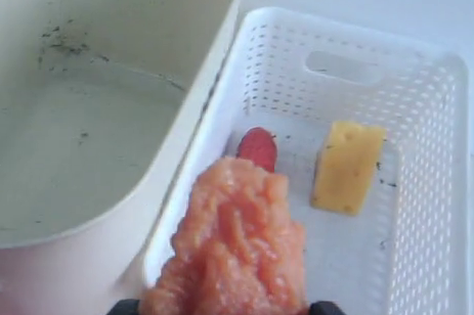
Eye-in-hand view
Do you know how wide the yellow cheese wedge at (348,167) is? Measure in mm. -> ~37 mm.
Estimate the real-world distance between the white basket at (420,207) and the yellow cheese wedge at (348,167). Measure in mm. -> ~49 mm.
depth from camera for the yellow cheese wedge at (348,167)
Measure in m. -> ~0.323 m.
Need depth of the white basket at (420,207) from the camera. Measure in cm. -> ~31.0 cm.
